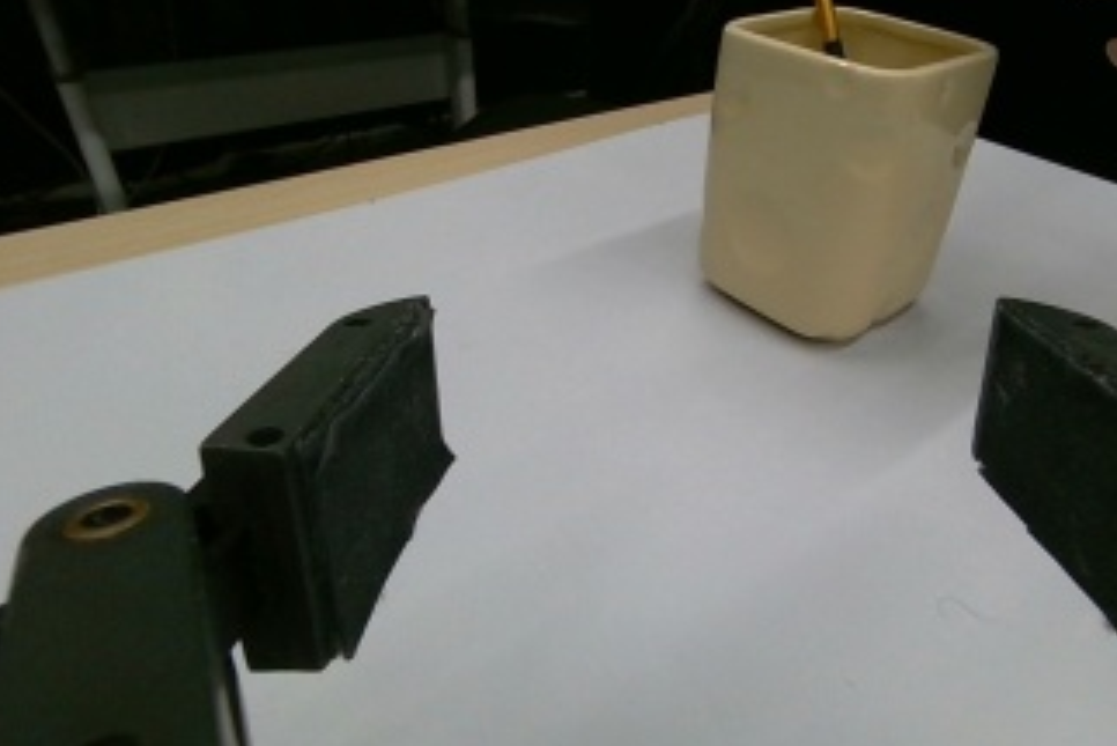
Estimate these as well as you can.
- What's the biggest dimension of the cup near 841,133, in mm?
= 135
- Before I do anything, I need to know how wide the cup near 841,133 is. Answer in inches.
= 3.8
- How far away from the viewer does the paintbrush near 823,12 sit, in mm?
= 306
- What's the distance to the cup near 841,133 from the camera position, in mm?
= 249
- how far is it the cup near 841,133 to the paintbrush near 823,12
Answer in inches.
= 3.4
